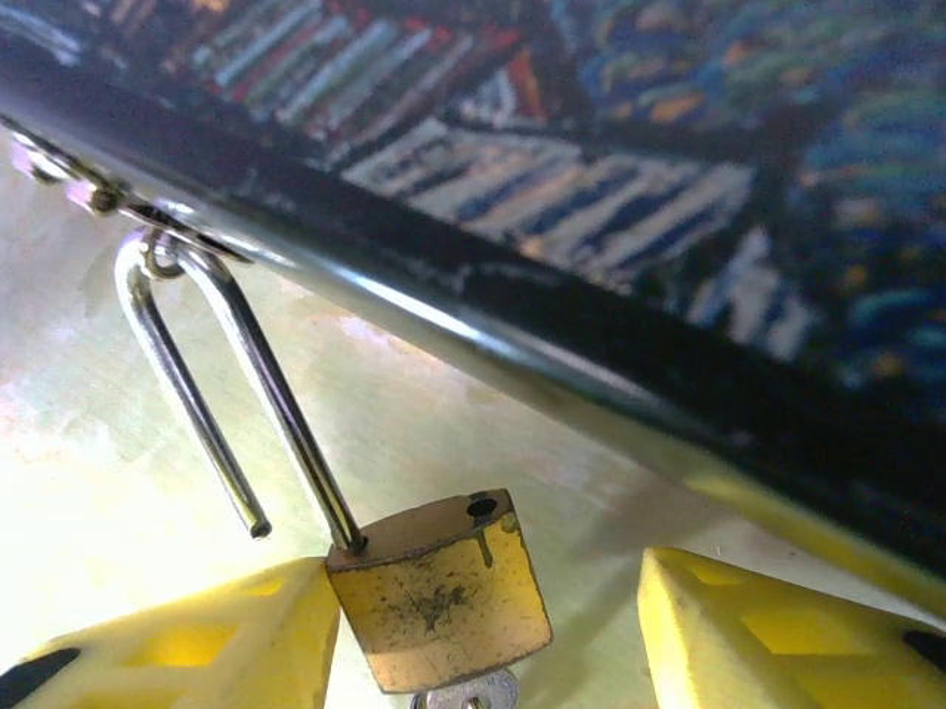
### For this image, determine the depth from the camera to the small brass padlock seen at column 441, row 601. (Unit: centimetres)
8.6 cm

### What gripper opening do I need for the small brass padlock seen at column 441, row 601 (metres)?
0.029 m

